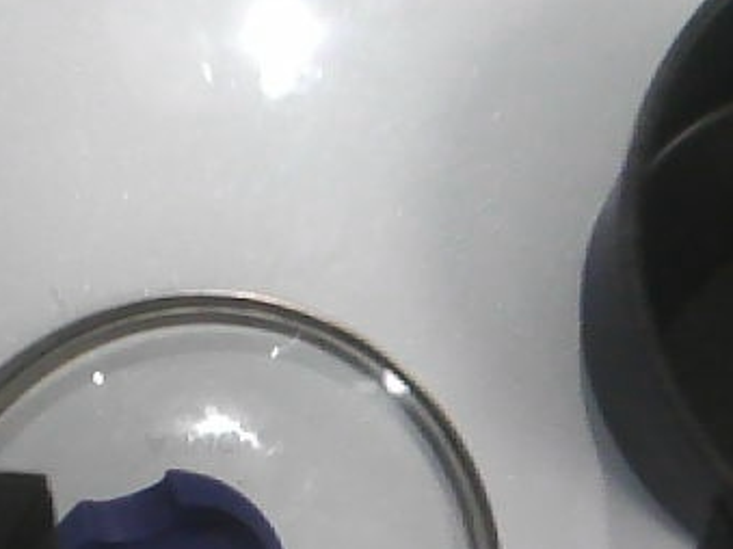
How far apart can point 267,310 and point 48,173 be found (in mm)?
82

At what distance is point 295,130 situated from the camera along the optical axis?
0.336 meters

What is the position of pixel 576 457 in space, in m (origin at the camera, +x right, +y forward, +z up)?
(0.061, 0.307, -0.053)

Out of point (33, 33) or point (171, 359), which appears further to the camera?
point (33, 33)

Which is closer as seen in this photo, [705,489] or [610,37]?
[705,489]

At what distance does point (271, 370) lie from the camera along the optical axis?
31.6cm

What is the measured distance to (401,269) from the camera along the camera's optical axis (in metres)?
0.324

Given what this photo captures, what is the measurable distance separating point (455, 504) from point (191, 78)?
0.157 metres

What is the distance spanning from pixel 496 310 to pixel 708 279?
6.4cm

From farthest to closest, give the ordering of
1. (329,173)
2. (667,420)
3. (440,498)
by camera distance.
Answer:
(329,173), (440,498), (667,420)

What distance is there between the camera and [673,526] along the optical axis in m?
0.301

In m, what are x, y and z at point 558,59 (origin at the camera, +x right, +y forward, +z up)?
(0.061, 0.340, 0.068)

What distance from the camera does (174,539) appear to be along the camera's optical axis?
0.248 m

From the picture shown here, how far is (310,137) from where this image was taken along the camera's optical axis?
0.336 m

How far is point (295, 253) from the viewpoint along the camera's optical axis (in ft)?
1.069

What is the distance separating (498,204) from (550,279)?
29mm

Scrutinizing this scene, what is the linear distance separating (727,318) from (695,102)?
0.065 m

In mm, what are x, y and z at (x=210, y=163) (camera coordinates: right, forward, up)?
(-49, 334, 35)

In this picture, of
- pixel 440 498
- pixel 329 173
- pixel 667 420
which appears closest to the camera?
pixel 667 420

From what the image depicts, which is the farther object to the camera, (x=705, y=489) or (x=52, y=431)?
(x=52, y=431)

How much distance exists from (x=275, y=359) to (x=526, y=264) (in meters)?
0.082

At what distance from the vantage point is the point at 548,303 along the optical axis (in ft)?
1.048

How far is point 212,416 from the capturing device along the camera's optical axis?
31.3 centimetres
